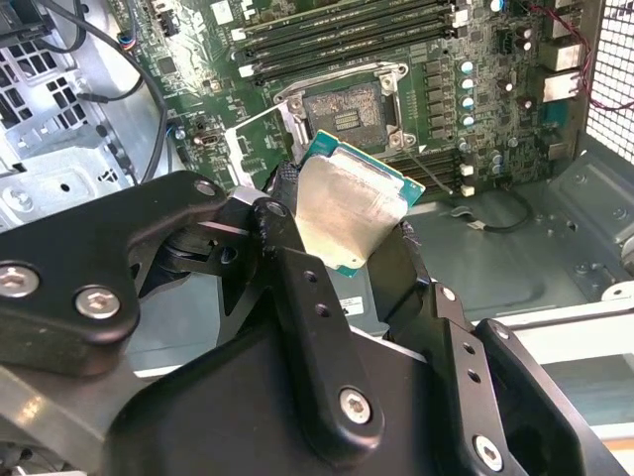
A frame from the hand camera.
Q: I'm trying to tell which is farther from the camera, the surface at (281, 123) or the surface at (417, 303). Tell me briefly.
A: The surface at (281, 123), I'd say.
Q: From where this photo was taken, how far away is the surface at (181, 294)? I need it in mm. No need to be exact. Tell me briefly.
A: 335 mm.
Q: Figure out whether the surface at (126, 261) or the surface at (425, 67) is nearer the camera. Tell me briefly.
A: The surface at (126, 261) is nearer the lens.
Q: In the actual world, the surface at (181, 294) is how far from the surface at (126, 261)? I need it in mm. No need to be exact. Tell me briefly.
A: Approximately 279 mm.
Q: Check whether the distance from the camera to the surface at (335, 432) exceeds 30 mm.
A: yes
